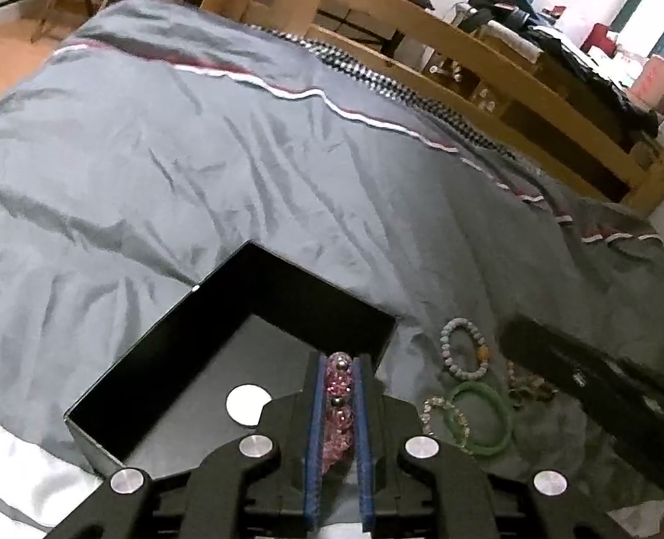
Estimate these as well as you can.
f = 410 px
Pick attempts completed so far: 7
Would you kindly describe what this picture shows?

A black gripper holds a pink beaded item beside an open black box on a grey bed cover, with several bracelets lying to the right.

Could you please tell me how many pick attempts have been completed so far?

7 pick attempts.

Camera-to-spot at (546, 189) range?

666 millimeters.

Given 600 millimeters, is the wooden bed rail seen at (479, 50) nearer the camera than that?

No.

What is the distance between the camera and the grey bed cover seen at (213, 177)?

369 millimeters.

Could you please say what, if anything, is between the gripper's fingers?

The gripper is holding a string of pink beads with some darker, shiny ones.

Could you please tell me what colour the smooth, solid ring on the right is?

The smooth ring is green.

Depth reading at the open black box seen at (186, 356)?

255 millimeters.

